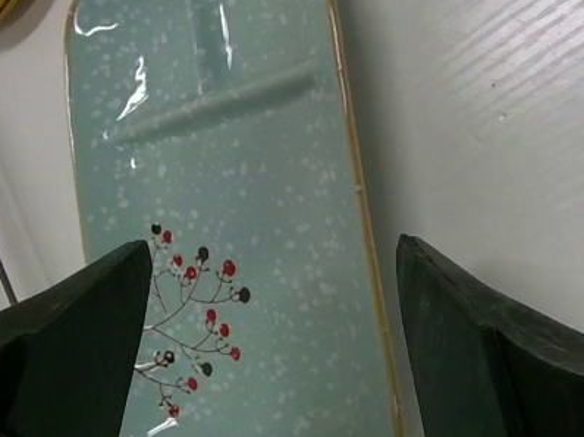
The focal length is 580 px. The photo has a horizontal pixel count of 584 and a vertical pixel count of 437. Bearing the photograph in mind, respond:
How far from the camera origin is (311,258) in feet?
0.683

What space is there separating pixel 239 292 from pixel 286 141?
6.2 centimetres

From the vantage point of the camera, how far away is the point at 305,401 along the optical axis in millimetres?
208

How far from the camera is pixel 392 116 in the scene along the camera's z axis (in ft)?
0.642

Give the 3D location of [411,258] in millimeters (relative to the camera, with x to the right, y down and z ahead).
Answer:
(27, 9, 132)

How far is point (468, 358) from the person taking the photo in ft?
0.295

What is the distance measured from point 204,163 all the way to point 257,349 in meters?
0.075

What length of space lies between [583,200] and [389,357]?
2.88 inches

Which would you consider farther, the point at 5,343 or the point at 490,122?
the point at 490,122

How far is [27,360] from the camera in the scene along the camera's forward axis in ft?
0.272

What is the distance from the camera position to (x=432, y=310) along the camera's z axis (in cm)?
11.4

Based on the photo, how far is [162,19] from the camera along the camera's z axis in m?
0.227

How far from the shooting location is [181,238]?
241 millimetres

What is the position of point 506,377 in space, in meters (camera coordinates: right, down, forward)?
(0.027, 0.020, 0.074)

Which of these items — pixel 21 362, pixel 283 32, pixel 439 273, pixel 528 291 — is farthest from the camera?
pixel 283 32

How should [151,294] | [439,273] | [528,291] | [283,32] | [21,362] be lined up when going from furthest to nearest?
1. [151,294]
2. [283,32]
3. [528,291]
4. [439,273]
5. [21,362]

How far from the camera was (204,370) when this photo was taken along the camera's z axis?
0.236 meters

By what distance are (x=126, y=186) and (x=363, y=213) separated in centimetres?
11.9

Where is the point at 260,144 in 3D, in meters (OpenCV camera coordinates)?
(-0.012, -0.028, 0.215)

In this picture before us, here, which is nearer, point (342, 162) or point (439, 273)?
point (439, 273)

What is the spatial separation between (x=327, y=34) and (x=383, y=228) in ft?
0.223

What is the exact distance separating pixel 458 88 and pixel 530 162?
0.106ft
